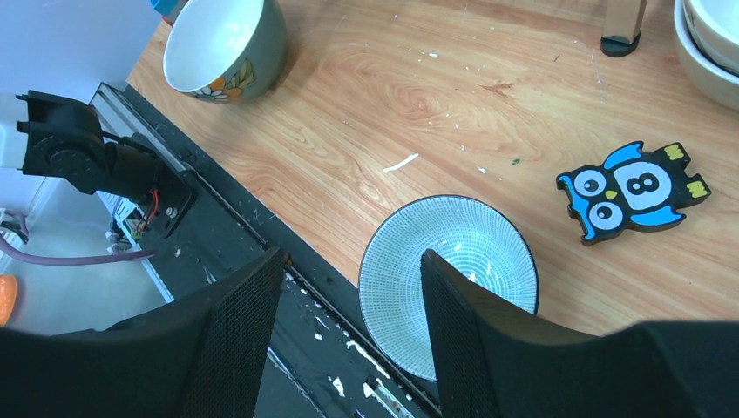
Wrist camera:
Suppose the planner mirrors the frame horizontally. Which side, left or right, holds the plain bowl at 715,82? Answer in JSON. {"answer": "left"}
Cutting the print down the middle and keeping only the left piece, would you still have most of the owl block at 627,193? Answer in JSON. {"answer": "no"}
Is the right half of the image free of the owl block at 627,193? Answer in JSON. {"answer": "no"}
